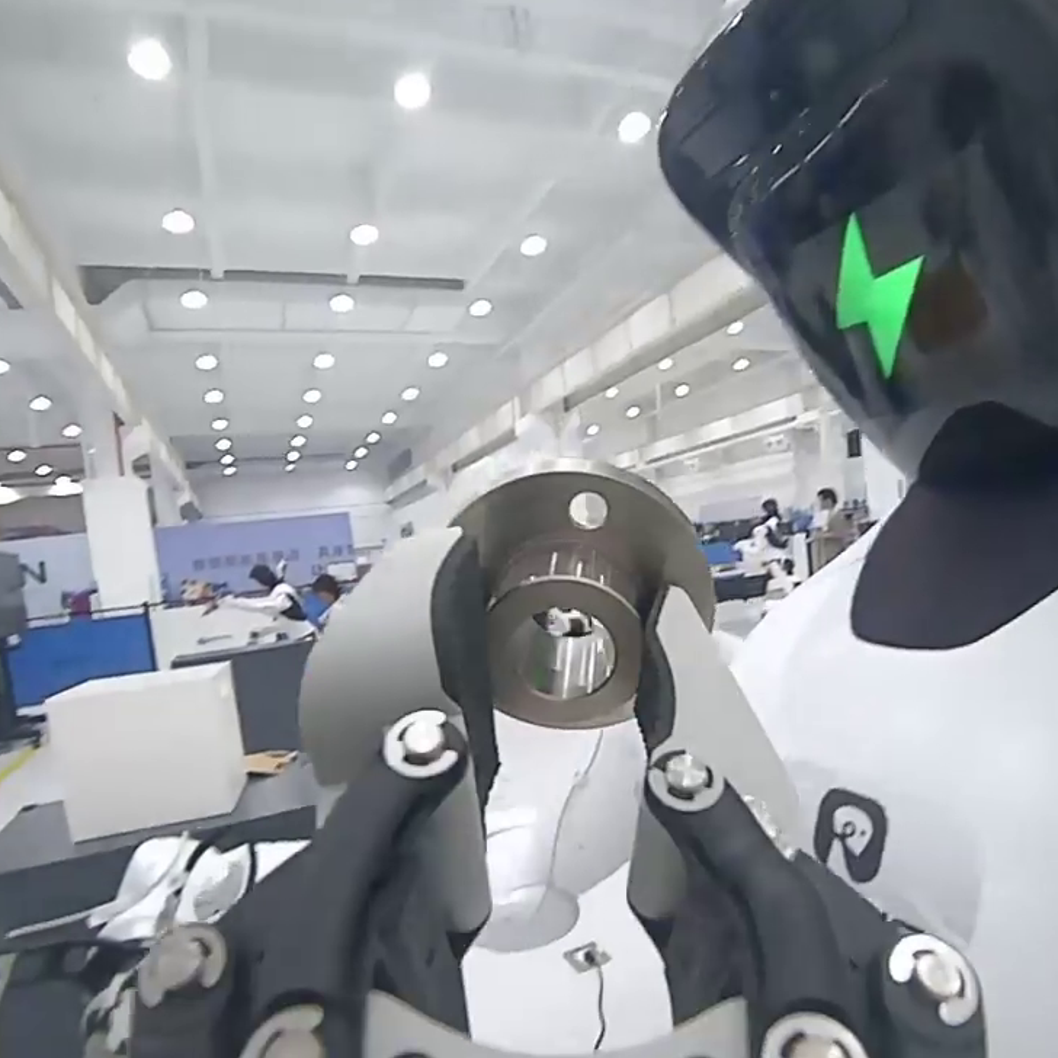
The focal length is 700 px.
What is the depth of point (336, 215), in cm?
598.5
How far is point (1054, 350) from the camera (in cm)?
25.1
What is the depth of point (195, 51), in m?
4.185
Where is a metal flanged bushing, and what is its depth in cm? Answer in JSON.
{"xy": [583, 550], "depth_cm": 13.5}
